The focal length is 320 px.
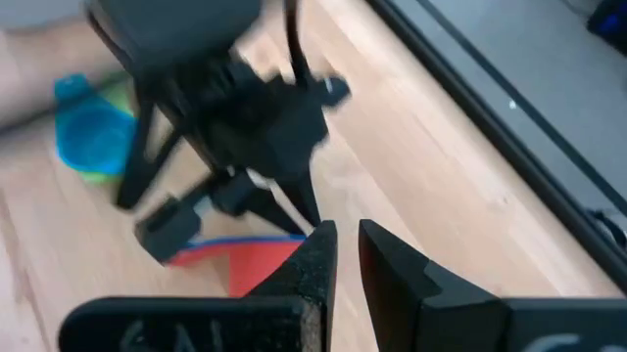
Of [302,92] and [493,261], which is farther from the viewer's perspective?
[493,261]

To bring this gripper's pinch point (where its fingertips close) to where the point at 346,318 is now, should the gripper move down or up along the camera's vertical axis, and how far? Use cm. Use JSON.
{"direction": "down", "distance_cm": 10.9}

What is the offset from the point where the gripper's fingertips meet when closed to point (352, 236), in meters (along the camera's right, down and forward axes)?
(0.027, 0.039, 0.212)

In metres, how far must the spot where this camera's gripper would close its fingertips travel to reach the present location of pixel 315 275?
0.044

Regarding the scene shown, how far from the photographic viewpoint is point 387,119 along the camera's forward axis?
1.256 feet

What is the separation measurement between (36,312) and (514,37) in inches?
86.42

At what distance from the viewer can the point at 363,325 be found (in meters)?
0.289

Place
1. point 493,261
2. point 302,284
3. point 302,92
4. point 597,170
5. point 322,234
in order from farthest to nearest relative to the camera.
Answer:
point 597,170 > point 493,261 > point 302,92 > point 322,234 > point 302,284

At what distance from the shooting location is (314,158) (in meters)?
0.351

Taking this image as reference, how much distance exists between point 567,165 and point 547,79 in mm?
508

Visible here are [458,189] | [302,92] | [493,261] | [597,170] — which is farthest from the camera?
[597,170]

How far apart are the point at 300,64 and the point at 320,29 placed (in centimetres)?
29.1

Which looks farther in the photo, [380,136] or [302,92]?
[380,136]

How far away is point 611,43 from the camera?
1792 mm

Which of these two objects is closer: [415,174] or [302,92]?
[302,92]

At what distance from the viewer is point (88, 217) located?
30.0cm

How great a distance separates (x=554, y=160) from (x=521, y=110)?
0.945 ft

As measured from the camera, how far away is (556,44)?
176.0 centimetres

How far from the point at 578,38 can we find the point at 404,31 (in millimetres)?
2040

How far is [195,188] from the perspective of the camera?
0.201 m

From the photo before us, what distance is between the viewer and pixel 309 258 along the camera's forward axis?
0.075 meters

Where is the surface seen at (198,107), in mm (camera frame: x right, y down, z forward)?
(-66, -40, 177)

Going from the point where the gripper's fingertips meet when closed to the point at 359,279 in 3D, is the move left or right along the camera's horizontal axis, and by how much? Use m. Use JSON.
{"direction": "right", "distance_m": 0.031}

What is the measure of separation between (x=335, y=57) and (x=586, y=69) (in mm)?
1981

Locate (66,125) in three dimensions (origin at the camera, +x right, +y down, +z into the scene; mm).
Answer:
(-229, -49, 288)

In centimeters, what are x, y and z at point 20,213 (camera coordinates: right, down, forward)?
(-27.7, 3.2, 29.4)

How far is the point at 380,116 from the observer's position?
0.384m
